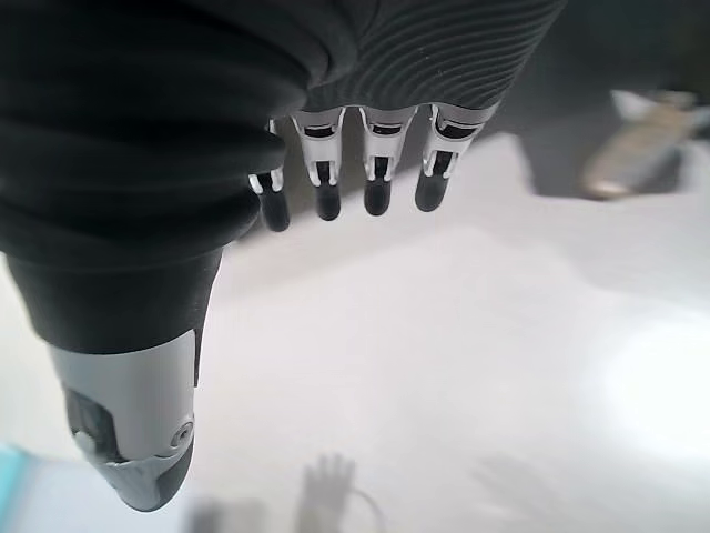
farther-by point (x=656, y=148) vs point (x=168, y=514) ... 0.070 m.
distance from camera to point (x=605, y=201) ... 0.571 m.
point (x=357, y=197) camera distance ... 0.807 m.
